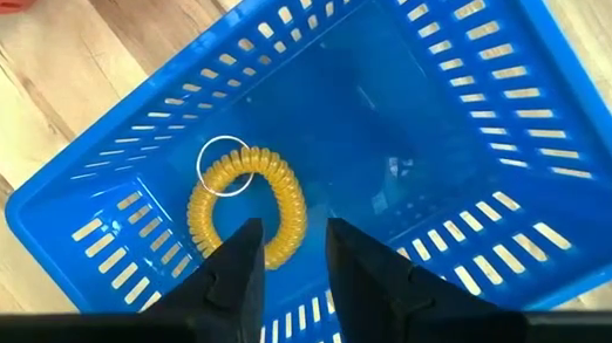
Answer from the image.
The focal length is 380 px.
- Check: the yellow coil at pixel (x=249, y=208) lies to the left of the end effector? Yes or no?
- yes
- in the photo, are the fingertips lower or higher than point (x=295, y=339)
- higher
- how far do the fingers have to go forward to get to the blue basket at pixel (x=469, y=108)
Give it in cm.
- 4.2cm
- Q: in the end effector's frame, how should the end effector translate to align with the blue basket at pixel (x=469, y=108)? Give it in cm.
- right: 6.4cm, up: 2.7cm
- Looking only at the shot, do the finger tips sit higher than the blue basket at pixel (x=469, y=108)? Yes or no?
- no
